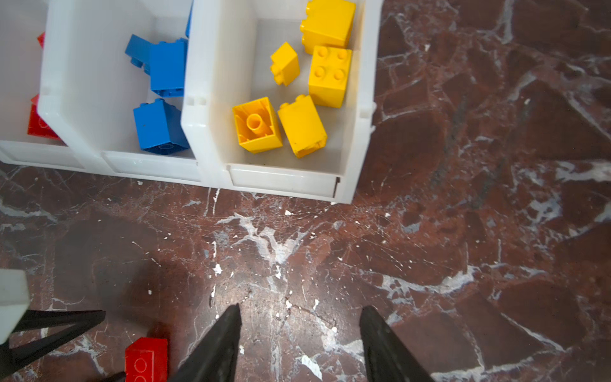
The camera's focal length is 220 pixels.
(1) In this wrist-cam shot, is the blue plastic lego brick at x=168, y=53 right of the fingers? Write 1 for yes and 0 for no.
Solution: 0
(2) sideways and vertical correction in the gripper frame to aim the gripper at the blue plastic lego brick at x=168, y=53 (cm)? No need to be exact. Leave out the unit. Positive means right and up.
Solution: (-12, 10)
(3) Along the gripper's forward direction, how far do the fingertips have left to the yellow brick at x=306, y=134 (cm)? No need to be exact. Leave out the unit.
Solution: 13
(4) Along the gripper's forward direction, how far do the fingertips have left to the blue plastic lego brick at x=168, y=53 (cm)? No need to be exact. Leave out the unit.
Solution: 15
